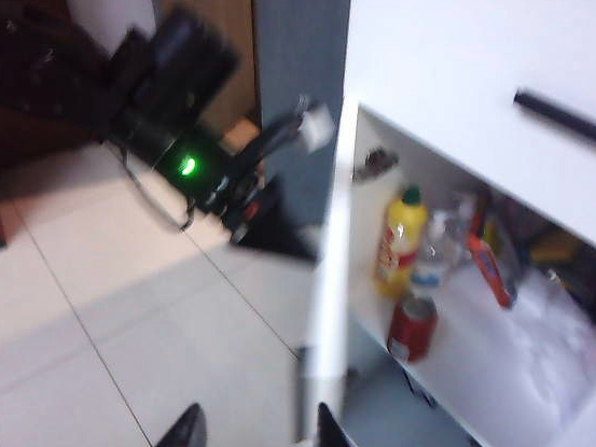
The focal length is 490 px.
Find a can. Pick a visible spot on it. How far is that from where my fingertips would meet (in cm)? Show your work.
Where the fingertips would meet: at (257, 414), depth ≈ 9.6 cm
Can: at (413, 322), depth ≈ 71.6 cm
Forward = object depth - fingertip depth = 71.6 - 9.6 = 62.0 cm
Right of the fingertips ≈ 16.9 cm
Down from the fingertips ≈ 10.7 cm
Straight-line distance = √(forward² + right² + down²) = √(62.0² + 16.9² + 10.7²) = 65.1 cm
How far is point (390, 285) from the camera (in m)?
0.857
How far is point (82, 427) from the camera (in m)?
1.213
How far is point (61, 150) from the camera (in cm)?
209.8
